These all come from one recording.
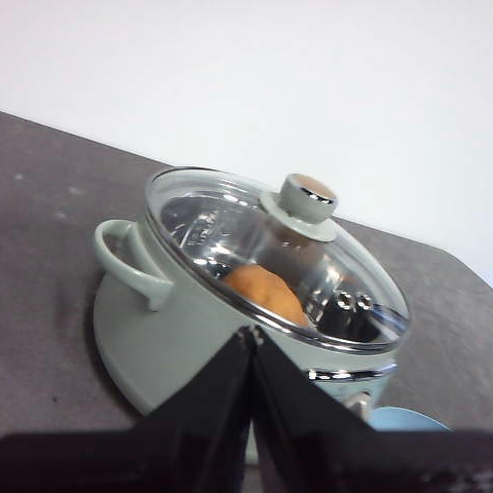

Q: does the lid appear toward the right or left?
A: Right
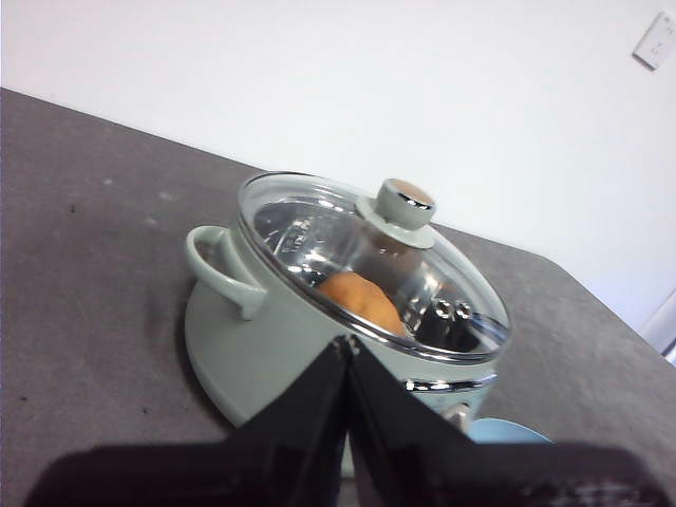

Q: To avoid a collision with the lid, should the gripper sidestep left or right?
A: Left
